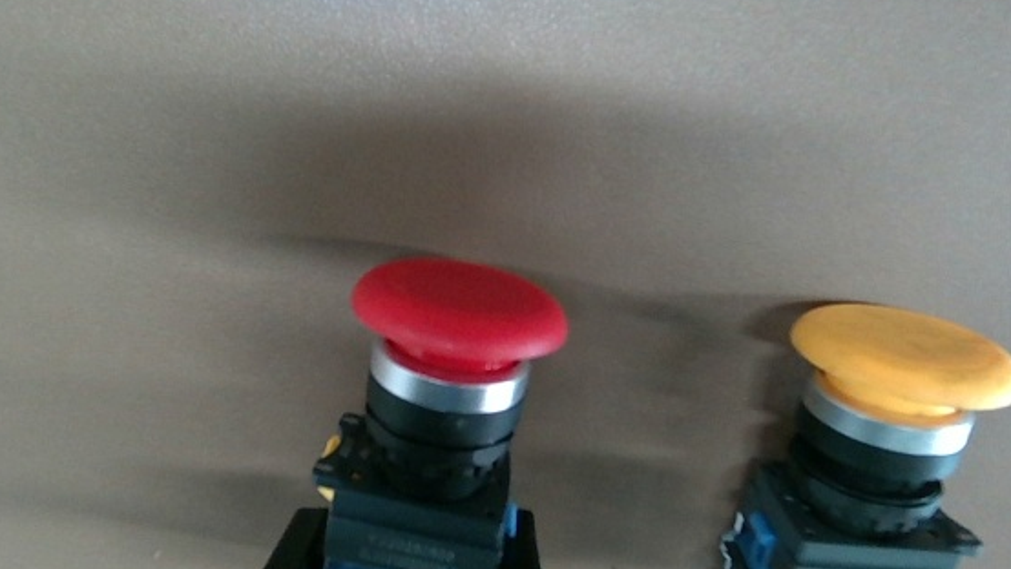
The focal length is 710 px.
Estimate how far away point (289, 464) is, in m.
0.167
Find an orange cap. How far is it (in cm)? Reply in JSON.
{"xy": [902, 358], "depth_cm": 13.1}
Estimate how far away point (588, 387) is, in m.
0.159
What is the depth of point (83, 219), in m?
0.149
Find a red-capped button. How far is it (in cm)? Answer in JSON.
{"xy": [455, 309], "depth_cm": 12.2}
